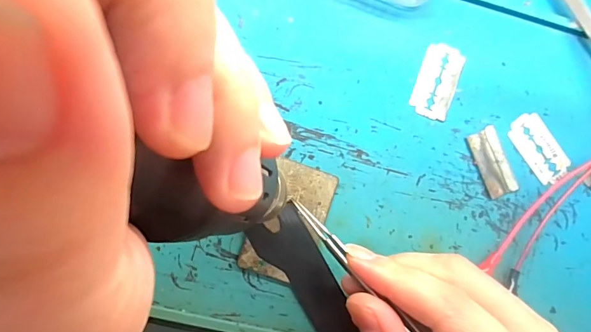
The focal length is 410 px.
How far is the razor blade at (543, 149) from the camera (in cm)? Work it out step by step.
Edge pixels: (517, 118), (558, 176)
True span ≈ 4.1 cm
Span in the image = √((558 − 517)² + (176 − 118)²) = 71 px
Depth = focal length × true span ÷ span in the image = 410 × 4.1 ÷ 71 = 23.7 cm
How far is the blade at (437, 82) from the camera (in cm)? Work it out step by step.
Edge pixels: (449, 46), (425, 118)
True span ≈ 4.3 cm
Span in the image = √((449 − 425)² + (118 − 46)²) = 76 px
Depth = focal length × true span ÷ span in the image = 410 × 4.3 ÷ 76 = 23.2 cm
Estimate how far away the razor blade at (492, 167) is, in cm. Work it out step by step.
Edge pixels: (478, 131), (504, 195)
True span ≈ 3.9 cm
Span in the image = √((504 − 478)² + (195 − 131)²) = 69 px
Depth = focal length × true span ÷ span in the image = 410 × 3.9 ÷ 69 = 23.2 cm
